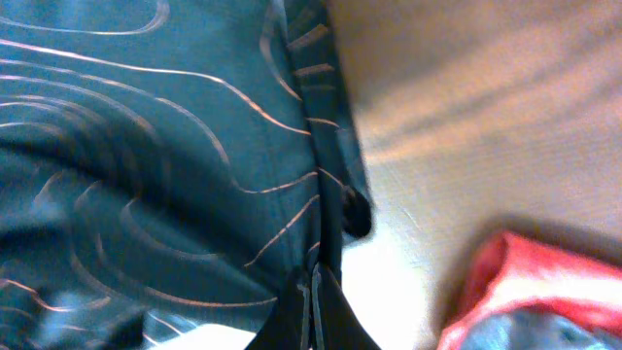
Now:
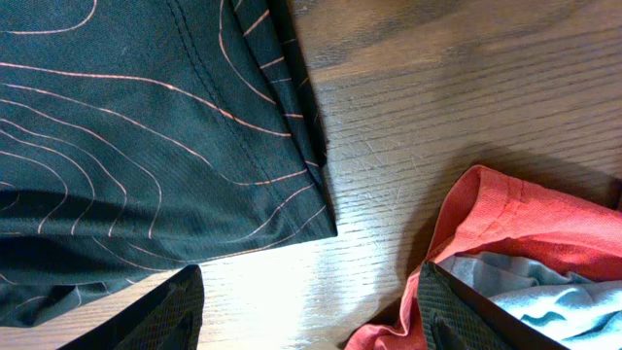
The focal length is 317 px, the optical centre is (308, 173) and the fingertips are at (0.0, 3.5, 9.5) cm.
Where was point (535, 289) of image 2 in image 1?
[566, 343]
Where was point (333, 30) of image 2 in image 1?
[383, 125]
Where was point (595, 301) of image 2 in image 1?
out of view
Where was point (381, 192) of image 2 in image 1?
[417, 253]
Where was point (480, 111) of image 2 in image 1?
[503, 183]
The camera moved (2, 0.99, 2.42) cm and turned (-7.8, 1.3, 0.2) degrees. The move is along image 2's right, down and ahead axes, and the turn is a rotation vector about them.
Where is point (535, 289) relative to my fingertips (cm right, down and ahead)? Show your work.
Match in image 1: (566, 343)
Lens distortion: small
Corrected for the turn = (566, 343) rotated by (7.8, -1.3, -0.2) degrees = (540, 288)
Parallax in x = 540 - 535 = 5 px, too small to triangulate
Depth by eye: about 15.1 cm
Right of the camera: about 11.0 cm
Down from the camera: about 5.6 cm
From the fingertips = (right, down, depth) - fingertips = (11.0, 5.6, 15.1) - (0.0, 3.5, 9.5) = (11.0, 2.1, 5.6) cm
Between the fingers? no
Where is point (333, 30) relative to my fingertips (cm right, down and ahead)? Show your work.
Match in image 1: (383, 125)
Lens distortion: small
Corrected for the turn = (383, 125) rotated by (7.8, -1.3, -0.2) degrees = (377, 80)
Parallax in y = 80 - 30 = 50 px
Pixels from centre = 80 - 173 = -93 px
Depth = (focal length * move down - pixels from centre * move ahead) / parallax = (317 * 0.99 - (-93) * 2.42) / 50 = (313.83 - (-225.06)) / 50 = 538.89 / 50 = 10.8 cm
Right of the camera = (x - centre x) * depth / focal length = (333 - 308) * 10.8 / 317 = 0.9 cm
Down from the camera = (y - centre y) * depth / focal length = (30 - 173) * 10.8 / 317 = -4.9 cm
From the fingertips = (right, down, depth) - fingertips = (0.9, -4.9, 10.8) - (0.0, 3.5, 9.5) = (0.9, -8.4, 1.3) cm
Between the fingers? no
